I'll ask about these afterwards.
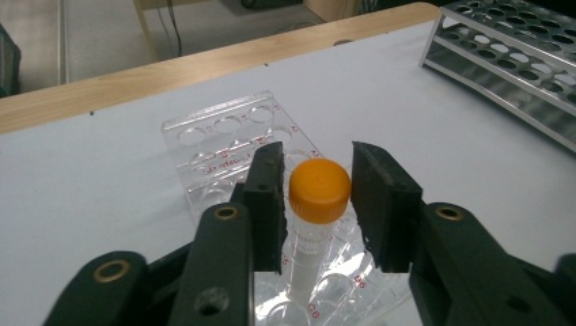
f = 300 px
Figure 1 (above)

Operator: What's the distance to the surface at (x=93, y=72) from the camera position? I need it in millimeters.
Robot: 1526 millimetres
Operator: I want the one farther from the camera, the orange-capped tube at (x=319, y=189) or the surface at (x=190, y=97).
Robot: the surface at (x=190, y=97)
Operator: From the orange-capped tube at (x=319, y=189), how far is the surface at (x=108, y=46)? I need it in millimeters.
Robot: 2051 millimetres
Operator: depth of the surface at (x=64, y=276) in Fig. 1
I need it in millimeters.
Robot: 192 millimetres
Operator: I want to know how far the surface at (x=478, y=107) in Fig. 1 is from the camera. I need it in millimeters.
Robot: 324 millimetres
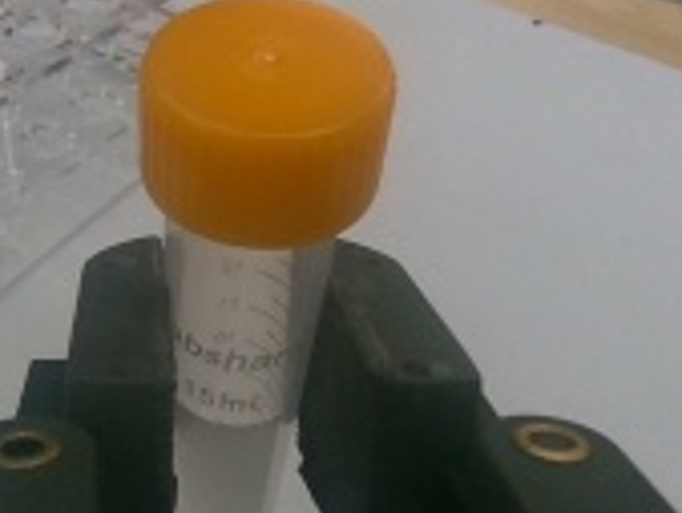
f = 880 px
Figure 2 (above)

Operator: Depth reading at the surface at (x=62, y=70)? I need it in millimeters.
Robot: 244 millimetres
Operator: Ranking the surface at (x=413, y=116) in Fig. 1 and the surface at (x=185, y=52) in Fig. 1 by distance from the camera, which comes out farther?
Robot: the surface at (x=185, y=52) in Fig. 1
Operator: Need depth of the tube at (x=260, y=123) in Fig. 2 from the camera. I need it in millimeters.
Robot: 62 millimetres
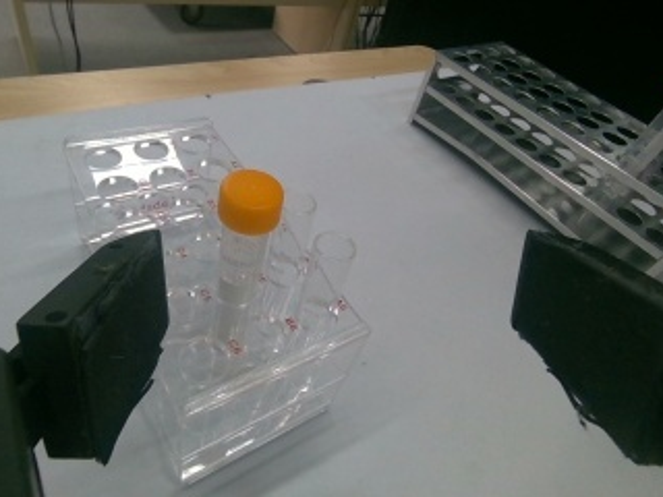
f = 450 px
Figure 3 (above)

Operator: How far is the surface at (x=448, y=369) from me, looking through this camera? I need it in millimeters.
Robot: 263 millimetres
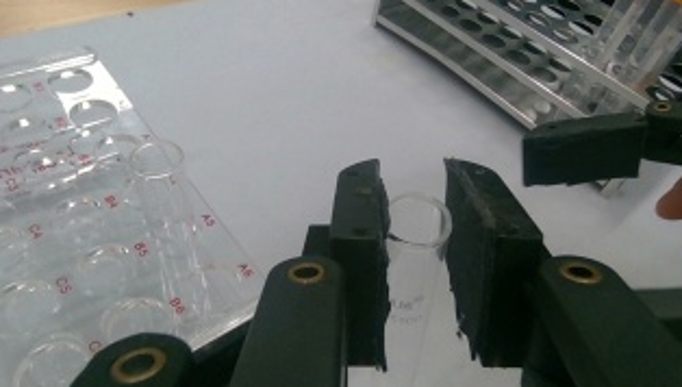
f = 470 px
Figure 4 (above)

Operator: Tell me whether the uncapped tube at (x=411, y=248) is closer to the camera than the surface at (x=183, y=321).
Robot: yes
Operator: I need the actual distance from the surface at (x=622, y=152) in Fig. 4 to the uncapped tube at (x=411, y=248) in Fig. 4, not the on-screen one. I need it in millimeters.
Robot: 105 millimetres
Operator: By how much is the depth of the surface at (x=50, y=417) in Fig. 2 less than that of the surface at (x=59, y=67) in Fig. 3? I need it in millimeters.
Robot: 1459 millimetres
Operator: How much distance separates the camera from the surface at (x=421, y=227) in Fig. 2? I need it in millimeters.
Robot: 314 millimetres
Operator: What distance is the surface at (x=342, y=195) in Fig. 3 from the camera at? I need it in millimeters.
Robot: 350 millimetres
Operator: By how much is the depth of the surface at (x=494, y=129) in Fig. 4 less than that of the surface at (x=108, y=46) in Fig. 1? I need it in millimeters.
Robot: 1353 millimetres
